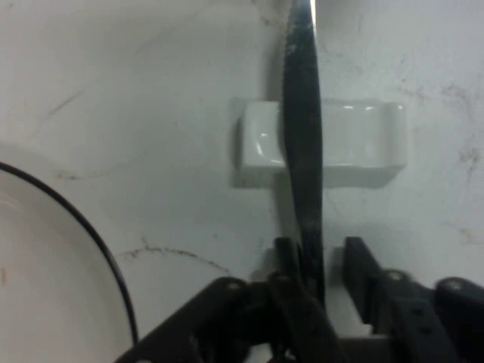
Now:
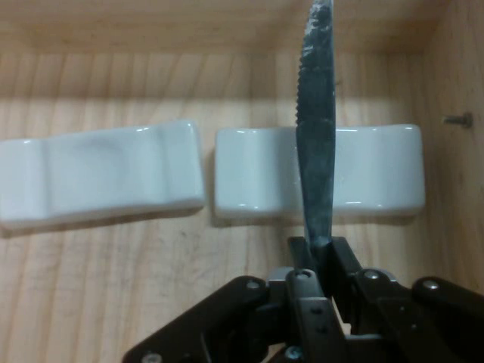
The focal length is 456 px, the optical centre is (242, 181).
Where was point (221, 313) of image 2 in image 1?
on the gripper
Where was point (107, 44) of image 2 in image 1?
out of view
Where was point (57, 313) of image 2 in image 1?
out of view
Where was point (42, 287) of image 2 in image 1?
out of view
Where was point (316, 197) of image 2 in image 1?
moved
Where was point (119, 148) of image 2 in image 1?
out of view
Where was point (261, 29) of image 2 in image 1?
out of view
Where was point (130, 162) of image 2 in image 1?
out of view
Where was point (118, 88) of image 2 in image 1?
out of view
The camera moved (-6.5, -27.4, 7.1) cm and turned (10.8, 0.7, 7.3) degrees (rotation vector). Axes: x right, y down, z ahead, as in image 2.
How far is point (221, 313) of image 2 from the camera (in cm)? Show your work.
Match in image 1: it moves with the camera, so can't triangulate
Depth by eye ≈ 11.9 cm
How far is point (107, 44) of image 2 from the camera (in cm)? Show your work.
Match in image 1: out of view, so can't triangulate
Depth by eye ≈ 26.7 cm
